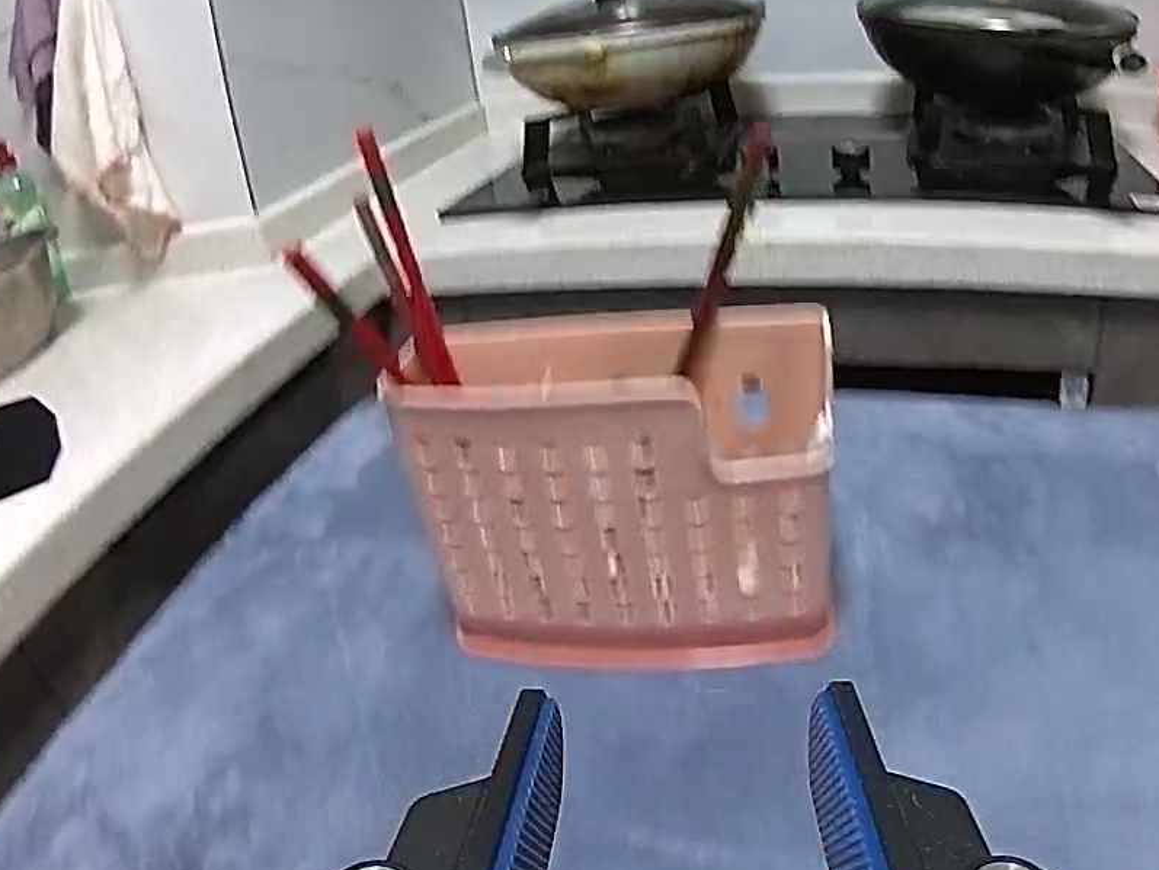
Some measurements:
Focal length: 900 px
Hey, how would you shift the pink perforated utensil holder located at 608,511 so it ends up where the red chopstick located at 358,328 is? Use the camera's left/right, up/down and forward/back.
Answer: Left by 0.096 m, up by 0.072 m, back by 0.040 m.
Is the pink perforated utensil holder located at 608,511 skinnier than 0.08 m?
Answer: No.
